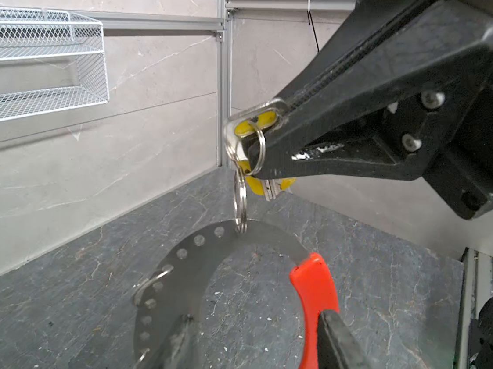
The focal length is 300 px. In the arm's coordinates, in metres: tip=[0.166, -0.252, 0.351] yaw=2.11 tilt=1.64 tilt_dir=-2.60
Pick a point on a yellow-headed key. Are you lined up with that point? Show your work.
Yellow-headed key: pixel (249, 127)
Where the gripper would land if lowered straight down: below the image
Offset right in the image ~ -0.003 m
Offset up in the image ~ 0.028 m
Image right, in the arm's axes = (cos(yaw), sin(yaw)) = (cos(2.11), sin(2.11)) = (-0.513, 0.858)
Image up, in the arm's axes = (-sin(yaw), cos(yaw)) = (-0.858, -0.513)
Move = offset right * image right + offset up * image up = -0.003 * (-0.513, 0.858) + 0.028 * (-0.858, -0.513) = (-0.022, -0.017) m
Goal = tip + move = (0.166, -0.252) + (-0.022, -0.017) = (0.144, -0.269) m
Length of the move = sqrt((-0.022)**2 + (-0.017)**2) = 0.028 m
Lined up (within 0.02 m)? 0.028 >= 0.02, so no
